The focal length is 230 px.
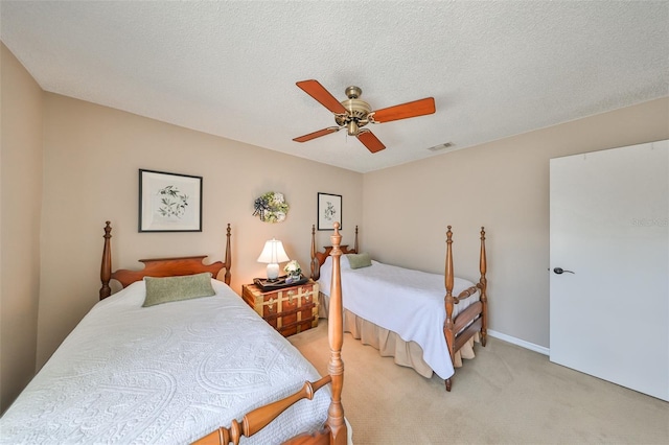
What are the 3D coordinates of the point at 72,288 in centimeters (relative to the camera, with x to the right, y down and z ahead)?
(-234, 59, 202)

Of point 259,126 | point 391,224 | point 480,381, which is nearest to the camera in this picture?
point 480,381

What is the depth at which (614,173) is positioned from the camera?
6.80 ft

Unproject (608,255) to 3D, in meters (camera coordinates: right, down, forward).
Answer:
(2.53, 0.30, 2.09)

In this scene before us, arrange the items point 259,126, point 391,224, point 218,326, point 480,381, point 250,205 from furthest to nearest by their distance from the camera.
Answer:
point 391,224 → point 250,205 → point 259,126 → point 480,381 → point 218,326

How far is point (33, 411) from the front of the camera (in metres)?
0.81

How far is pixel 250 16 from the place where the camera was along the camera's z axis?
1209 millimetres

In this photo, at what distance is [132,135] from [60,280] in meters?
1.46

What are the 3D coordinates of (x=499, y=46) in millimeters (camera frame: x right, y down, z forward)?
(1010, -1080, 1389)

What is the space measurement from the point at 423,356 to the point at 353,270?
1.44m

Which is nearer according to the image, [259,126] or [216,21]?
[216,21]

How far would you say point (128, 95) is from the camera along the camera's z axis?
6.43 feet

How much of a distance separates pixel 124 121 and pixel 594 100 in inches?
173

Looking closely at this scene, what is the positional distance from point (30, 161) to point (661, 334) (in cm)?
519

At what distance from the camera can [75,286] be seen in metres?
2.03

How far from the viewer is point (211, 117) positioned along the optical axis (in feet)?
7.64

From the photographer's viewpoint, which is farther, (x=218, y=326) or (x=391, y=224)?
(x=391, y=224)

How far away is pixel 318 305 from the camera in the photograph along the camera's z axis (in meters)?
3.12

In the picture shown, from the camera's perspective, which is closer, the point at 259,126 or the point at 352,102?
the point at 352,102

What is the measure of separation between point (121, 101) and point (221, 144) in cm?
93

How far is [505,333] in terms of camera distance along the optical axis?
281 cm

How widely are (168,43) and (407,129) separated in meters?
2.17

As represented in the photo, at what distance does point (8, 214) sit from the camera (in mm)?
1493
